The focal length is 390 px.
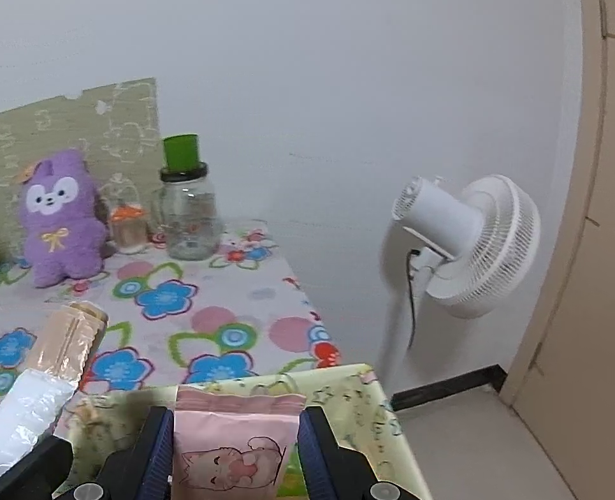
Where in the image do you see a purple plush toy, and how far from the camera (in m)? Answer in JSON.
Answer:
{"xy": [60, 220], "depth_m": 0.506}

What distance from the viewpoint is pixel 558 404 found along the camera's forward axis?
1.013m

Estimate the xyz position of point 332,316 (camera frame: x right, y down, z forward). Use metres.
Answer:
(0.060, 0.151, 0.907)

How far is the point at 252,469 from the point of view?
0.115m

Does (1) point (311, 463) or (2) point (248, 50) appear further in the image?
(2) point (248, 50)

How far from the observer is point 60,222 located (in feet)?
1.661

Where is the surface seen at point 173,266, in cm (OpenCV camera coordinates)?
(-20.0, 2.3, 56.3)

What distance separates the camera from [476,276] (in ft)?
2.103

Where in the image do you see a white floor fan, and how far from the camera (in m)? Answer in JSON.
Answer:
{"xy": [468, 246], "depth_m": 0.683}

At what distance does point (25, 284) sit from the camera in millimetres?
518

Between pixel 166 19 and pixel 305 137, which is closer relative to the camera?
pixel 166 19

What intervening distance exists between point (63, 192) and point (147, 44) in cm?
28.2

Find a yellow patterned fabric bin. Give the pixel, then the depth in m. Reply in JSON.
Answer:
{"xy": [373, 393], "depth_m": 0.232}

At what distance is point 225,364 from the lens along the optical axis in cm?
38.3

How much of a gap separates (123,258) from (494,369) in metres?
1.256

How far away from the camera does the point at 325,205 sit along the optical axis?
78.4cm

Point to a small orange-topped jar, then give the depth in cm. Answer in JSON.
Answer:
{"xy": [129, 230], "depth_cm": 58.7}

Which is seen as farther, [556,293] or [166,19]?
[556,293]

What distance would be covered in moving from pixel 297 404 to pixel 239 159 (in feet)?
2.042

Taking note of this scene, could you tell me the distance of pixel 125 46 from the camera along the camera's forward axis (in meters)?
0.539

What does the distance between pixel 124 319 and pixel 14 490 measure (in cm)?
39.7
